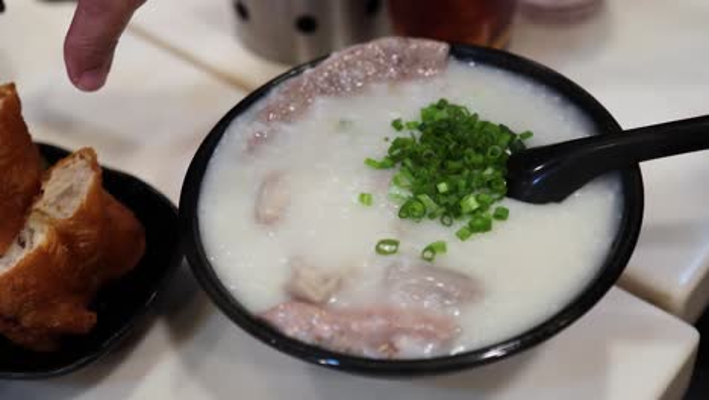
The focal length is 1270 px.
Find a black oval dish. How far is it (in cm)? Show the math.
Location: (435, 362)
Opposite edges: (194, 271), (640, 208)
Size in the image = sqrt((640 - 194)^2 + (271 - 208)^2) = 450 px
Physical size: about 17.4 cm
Depth = focal length * physical size / size in the image = 1270 * 17.4 / 450 = 49.1 cm
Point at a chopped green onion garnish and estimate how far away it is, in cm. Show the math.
Location: (450, 167)
Opposite edges: (365, 159), (506, 173)
Size in the image = sqrt((506 - 365)^2 + (173 - 159)^2) = 142 px
Physical size: about 6.0 cm
Depth = focal length * physical size / size in the image = 1270 * 6.0 / 142 = 53.7 cm
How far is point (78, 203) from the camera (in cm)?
56.1
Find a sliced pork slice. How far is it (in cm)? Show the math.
Location: (365, 329)
Opposite edges: (262, 317), (455, 337)
Size in the image = sqrt((455 - 262)^2 + (337 - 317)^2) = 194 px
Physical size: about 7.4 cm
Depth = focal length * physical size / size in the image = 1270 * 7.4 / 194 = 48.4 cm
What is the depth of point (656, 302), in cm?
57.2
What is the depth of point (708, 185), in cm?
60.7
